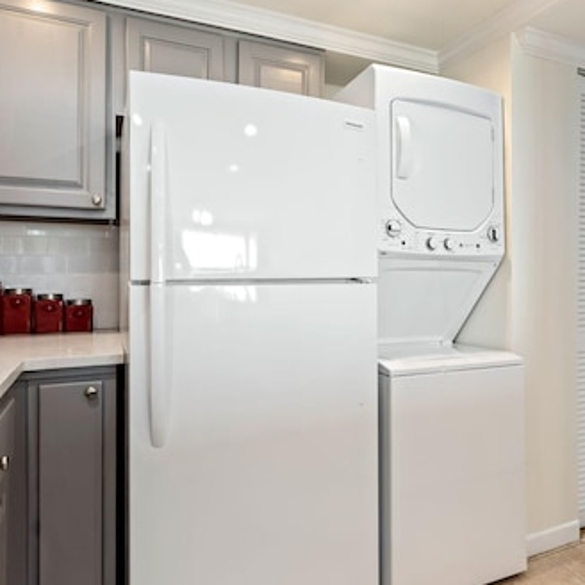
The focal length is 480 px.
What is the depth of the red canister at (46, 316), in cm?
197.5
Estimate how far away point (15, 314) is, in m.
1.928
